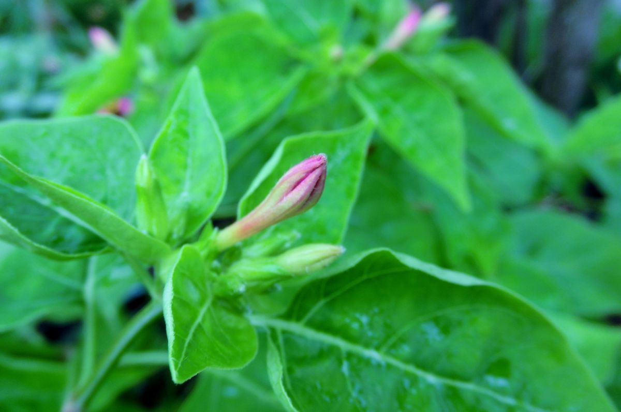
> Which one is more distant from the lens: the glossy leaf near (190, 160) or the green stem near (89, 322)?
The green stem.
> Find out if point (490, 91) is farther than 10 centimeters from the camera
Yes.
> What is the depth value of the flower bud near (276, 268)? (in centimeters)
Approximately 14.6 centimeters.
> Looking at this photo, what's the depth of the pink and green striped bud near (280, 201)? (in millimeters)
Approximately 144 millimeters.
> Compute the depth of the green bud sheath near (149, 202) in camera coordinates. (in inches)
Approximately 6.0 inches.
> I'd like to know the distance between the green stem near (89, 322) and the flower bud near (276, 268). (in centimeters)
Approximately 9.1 centimeters.
